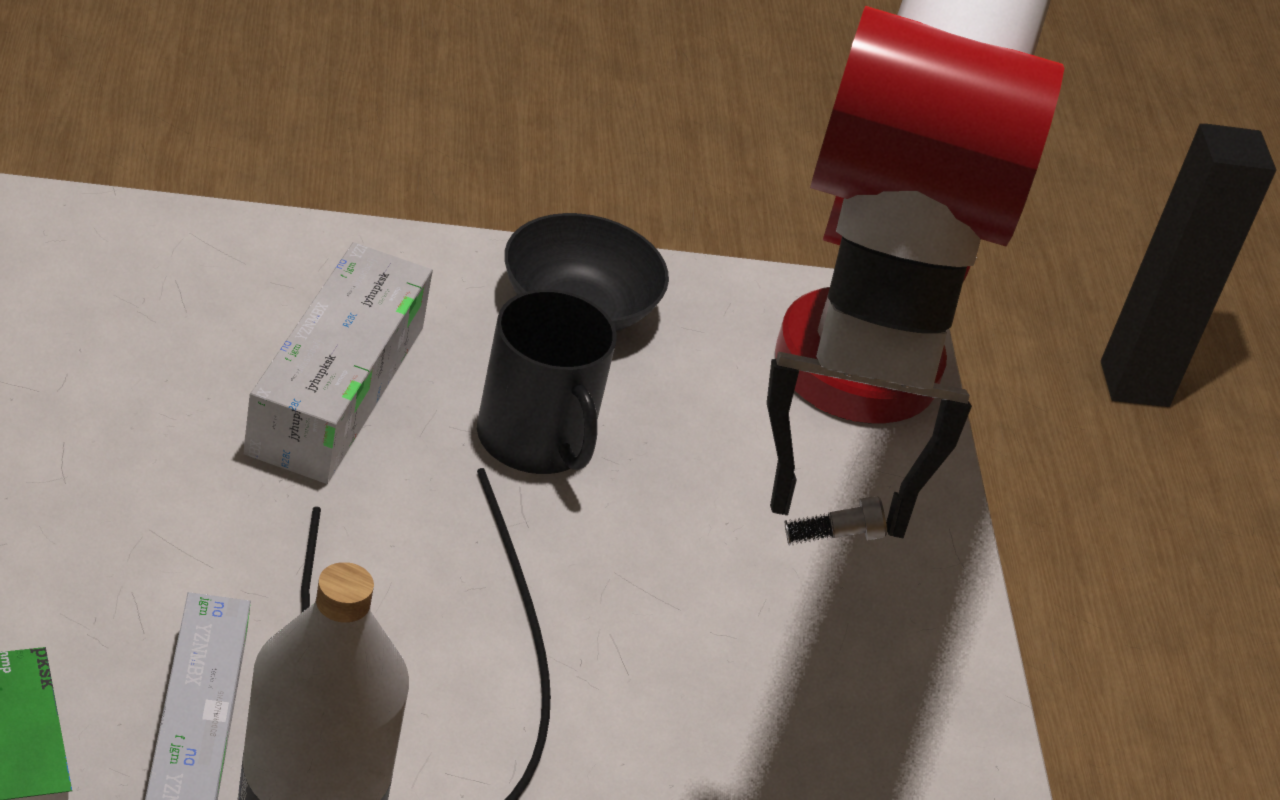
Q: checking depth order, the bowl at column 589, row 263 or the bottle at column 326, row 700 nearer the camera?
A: The bottle.
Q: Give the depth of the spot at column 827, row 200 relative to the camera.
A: Around 3.48 meters.
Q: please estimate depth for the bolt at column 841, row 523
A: Around 1.42 meters.
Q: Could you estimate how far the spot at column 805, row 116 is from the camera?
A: Around 3.63 meters.
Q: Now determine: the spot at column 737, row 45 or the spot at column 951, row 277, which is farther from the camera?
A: The spot at column 737, row 45.
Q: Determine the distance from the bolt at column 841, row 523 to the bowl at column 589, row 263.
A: Around 0.68 meters.
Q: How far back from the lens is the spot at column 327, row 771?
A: Around 1.37 meters.
